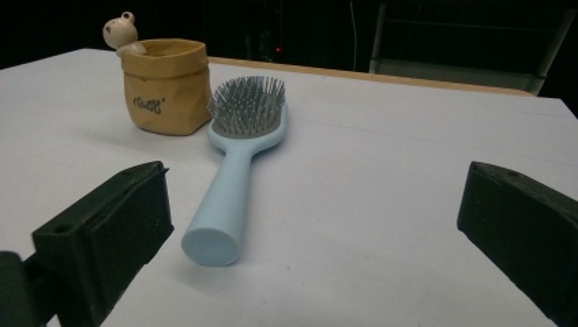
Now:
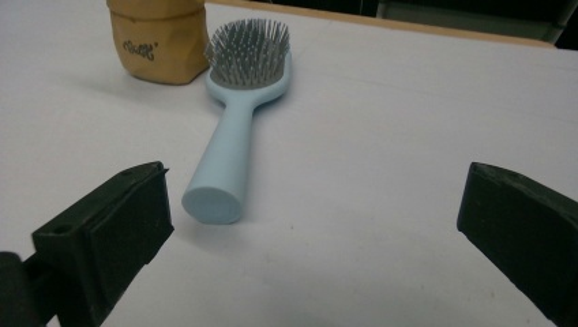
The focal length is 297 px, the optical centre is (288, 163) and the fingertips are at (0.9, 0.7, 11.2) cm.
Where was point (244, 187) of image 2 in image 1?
[242, 229]
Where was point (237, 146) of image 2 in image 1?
[235, 190]
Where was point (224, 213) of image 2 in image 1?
[221, 255]
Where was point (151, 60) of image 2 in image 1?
[158, 114]
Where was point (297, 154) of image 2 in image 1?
[294, 198]
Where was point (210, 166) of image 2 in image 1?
[209, 209]
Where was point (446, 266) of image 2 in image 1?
[444, 304]
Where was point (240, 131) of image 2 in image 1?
[239, 176]
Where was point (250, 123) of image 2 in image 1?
[248, 169]
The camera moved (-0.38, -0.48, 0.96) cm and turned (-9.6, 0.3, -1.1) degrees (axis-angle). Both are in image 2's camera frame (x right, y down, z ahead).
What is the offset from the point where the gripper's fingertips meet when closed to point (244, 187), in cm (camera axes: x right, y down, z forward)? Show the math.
In image 1: (242, 229)
Lens distortion: small, but the point shifts too little to triangulate reliably
Estimated depth ≈ 15.7 cm
Right of the camera = (x − centre x) × depth / focal length = (244 − 288) × 15.7 / 297 = -2.3 cm
Down from the camera = (y − centre y) × depth / focal length = (187 − 163) × 15.7 / 297 = 1.3 cm
Offset = (right, down, depth) − fingertips = (-2.3, 1.3, 15.7) − (0.9, 0.7, 11.2) = (-3.2, 0.6, 4.5) cm
Would the fingertips close on that exact spot? no
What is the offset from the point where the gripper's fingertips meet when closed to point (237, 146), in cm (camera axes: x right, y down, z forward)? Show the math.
In image 1: (235, 190)
Lens distortion: small
With the camera's turn undone = (235, 190) rotated by (9.6, -0.3, 1.1) degrees = (233, 139)
Disparity in y = 139 − 146 = -7 px, too small to triangulate
Estimated depth ≈ 17.3 cm
Right of the camera = (x − centre x) × depth / focal length = (237 − 288) × 17.3 / 297 = -3.0 cm
Down from the camera = (y − centre y) × depth / focal length = (146 − 163) × 17.3 / 297 = -1.0 cm
Offset = (right, down, depth) − fingertips = (-3.0, -1.0, 17.3) − (0.9, 0.7, 11.2) = (-3.9, -1.7, 6.1) cm
Would the fingertips close on that exact spot? no
